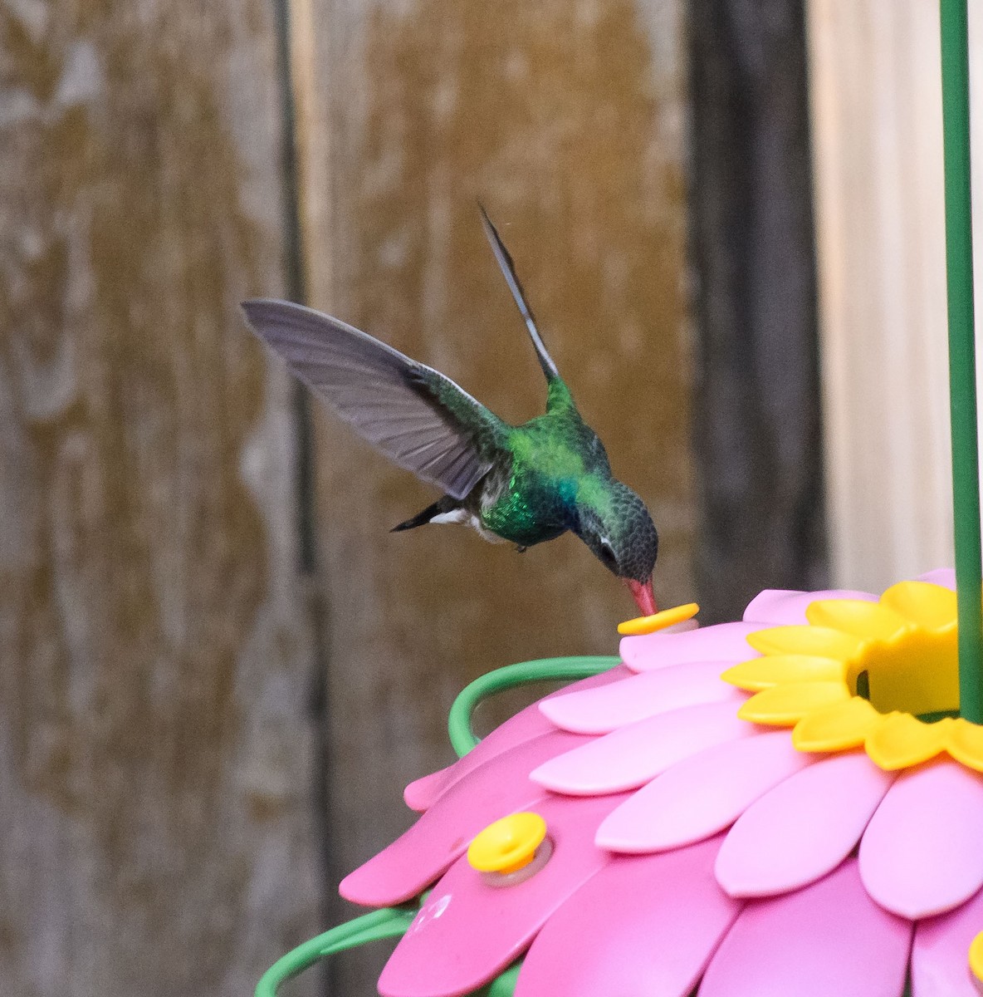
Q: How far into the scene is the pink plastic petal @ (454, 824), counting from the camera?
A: 27.8 centimeters or so.
